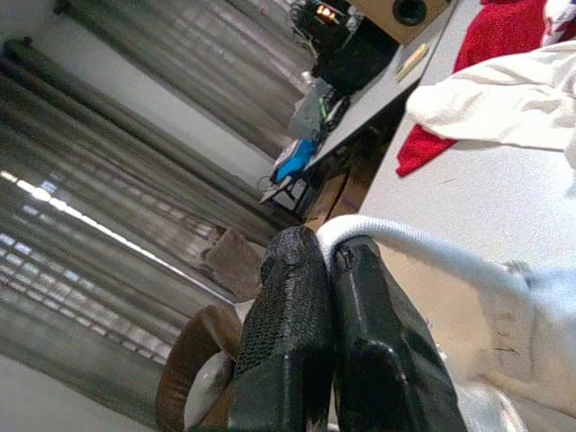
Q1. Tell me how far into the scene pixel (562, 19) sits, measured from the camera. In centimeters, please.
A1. 45 centimeters from the camera.

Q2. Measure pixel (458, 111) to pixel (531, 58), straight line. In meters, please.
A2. Roughly 0.13 meters in a straight line.

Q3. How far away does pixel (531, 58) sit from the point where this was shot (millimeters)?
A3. I'd say 478 millimeters.

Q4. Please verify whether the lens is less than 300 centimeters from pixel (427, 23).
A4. yes

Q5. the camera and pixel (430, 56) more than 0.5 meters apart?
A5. yes

